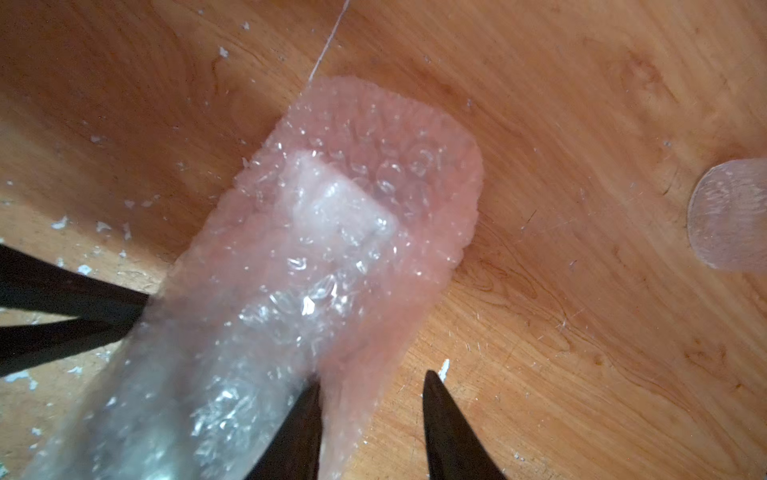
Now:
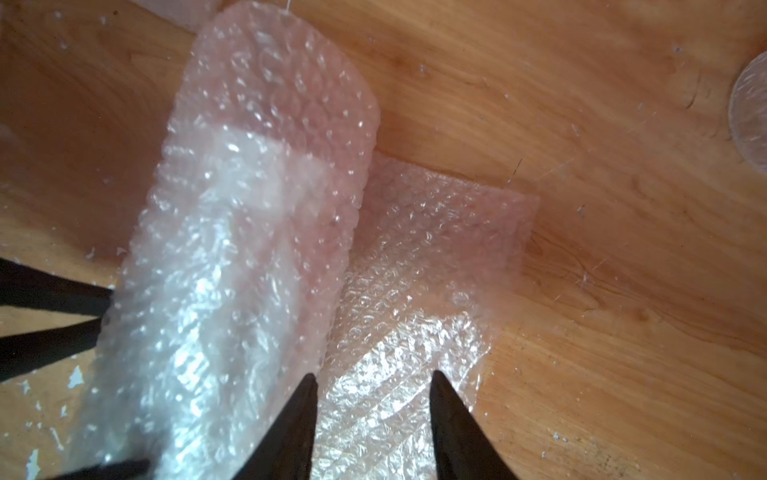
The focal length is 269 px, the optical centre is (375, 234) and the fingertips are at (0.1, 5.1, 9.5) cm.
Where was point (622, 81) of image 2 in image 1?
[624, 160]
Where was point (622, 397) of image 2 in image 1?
[571, 426]
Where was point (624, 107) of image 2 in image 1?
[621, 183]
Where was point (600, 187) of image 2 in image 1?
[590, 247]
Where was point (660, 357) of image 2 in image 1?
[604, 395]
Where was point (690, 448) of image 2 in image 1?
[610, 469]
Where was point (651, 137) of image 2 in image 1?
[634, 212]
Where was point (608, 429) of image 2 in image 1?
[556, 451]
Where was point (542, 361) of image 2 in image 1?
[518, 392]
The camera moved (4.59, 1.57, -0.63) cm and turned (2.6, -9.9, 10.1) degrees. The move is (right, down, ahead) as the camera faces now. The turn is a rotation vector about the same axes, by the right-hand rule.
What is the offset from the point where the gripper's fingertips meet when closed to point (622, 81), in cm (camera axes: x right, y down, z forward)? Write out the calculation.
In image 1: (624, 160)
Lens distortion: small
Without the rotation = (624, 160) rotated by (-2.6, 9.9, -10.1) degrees = (701, 105)
Disparity in x = 701 - 622 = 79 px
Pixels from centre = 701 - 375 = 326 px
Depth = (focal length × move right - pixels from centre × move ahead) / disparity = (269 × 4.59 - 326 × (-0.63)) / 79 = (1234.71 - (-205.38)) / 79 = 1440.09 / 79 = 18.2 cm
Right of the camera ≈ 16.8 cm
Down from the camera ≈ -9.7 cm
Offset = (right, down, depth) - fingertips = (16.8, -9.7, 18.2) - (0.1, 5.1, 9.5) = (16.7, -14.8, 8.7) cm
Between the fingers? no
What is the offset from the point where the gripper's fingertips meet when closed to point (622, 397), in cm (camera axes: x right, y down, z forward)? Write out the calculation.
In image 1: (571, 426)
Lens distortion: small
Without the rotation = (571, 426) rotated by (-2.6, 9.9, -10.1) degrees = (704, 432)
Disparity in x = 704 - 622 = 82 px
Pixels from centre = 704 - 375 = 329 px
Depth = (focal length × move right - pixels from centre × move ahead) / disparity = (269 × 4.59 - 329 × (-0.63)) / 82 = (1234.71 - (-207.27)) / 82 = 1441.98 / 82 = 17.6 cm
Right of the camera ≈ 16.2 cm
Down from the camera ≈ 10.0 cm
Offset = (right, down, depth) - fingertips = (16.2, 10.0, 17.6) - (0.1, 5.1, 9.5) = (16.1, 4.9, 8.1) cm
Between the fingers? no
